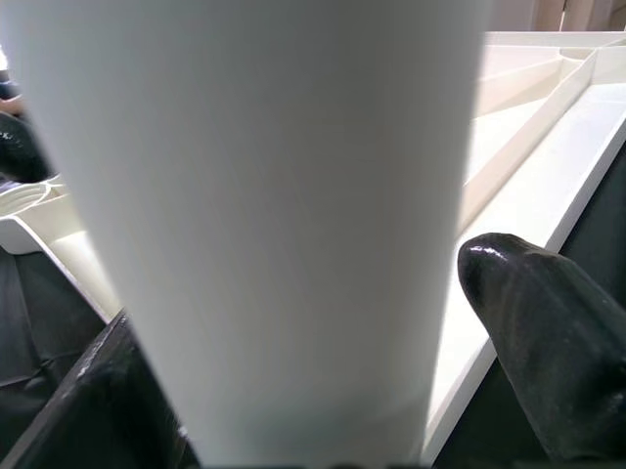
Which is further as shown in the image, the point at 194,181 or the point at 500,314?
the point at 500,314

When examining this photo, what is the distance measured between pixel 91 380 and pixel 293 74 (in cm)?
5.3

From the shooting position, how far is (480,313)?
0.290 feet

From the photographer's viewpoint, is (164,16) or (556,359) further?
(556,359)

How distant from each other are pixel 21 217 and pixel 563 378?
28.4cm

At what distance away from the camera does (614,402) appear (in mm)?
55

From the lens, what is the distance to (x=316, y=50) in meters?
0.044

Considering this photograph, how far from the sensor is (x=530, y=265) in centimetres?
7.4

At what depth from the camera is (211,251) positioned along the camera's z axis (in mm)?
55

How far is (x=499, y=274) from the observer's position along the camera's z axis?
0.080m

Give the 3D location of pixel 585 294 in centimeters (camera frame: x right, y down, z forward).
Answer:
(4.5, 1.1, 6.5)

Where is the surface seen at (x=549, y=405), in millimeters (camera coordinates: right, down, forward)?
(39, 29, 64)

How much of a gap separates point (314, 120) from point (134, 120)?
0.074ft

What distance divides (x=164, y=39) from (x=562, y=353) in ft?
0.235

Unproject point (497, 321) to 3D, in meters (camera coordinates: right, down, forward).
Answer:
(0.037, 0.018, 0.078)

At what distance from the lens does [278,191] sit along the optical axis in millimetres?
50

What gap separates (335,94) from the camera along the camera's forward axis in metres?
0.045

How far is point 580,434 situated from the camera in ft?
0.196
